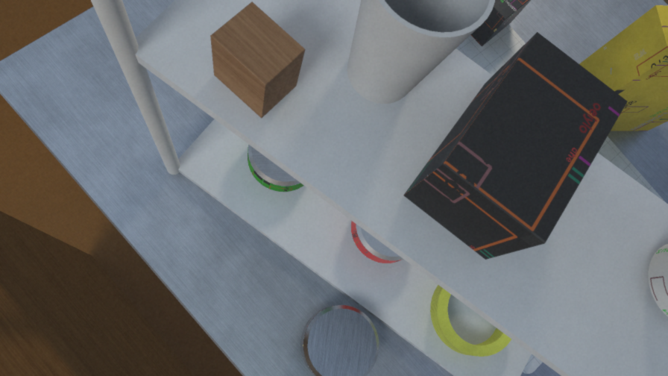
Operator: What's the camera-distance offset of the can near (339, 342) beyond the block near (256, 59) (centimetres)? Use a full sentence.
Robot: Relative to the block near (256, 59), the can near (339, 342) is further back by 24.6 centimetres.
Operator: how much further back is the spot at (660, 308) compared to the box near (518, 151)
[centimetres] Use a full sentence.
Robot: The distance from the camera to the spot at (660, 308) exceeds that to the box near (518, 151) by 6.4 centimetres.
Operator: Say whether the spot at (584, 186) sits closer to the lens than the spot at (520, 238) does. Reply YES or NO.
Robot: NO.
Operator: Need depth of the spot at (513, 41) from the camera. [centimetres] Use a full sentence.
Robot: The spot at (513, 41) sits 73.8 centimetres from the camera.
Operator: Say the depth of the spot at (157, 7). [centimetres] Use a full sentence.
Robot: In camera coordinates, the spot at (157, 7) has a depth of 64.7 centimetres.
